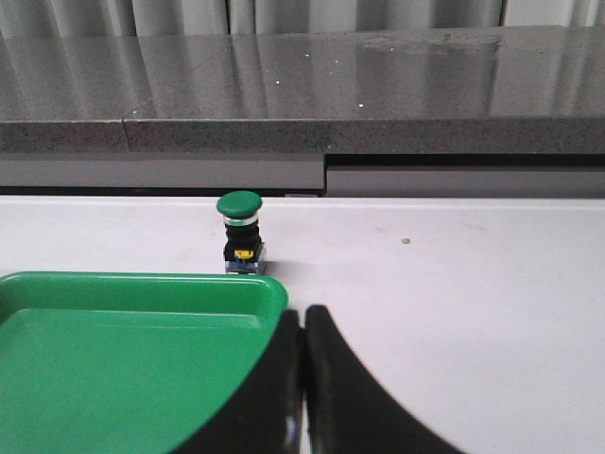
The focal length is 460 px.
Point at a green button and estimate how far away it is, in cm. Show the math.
Position in the image: (240, 203)
Edge pixels: (216, 204), (261, 204)
Size in pixels = 261 - 216 = 45 px
Actual size ≈ 3.7 cm
Depth = focal length * actual size / size in pixels = 460 * 3.7 / 45 = 37.8 cm
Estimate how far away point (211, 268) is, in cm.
43.9
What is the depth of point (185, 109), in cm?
54.9
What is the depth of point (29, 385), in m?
0.322
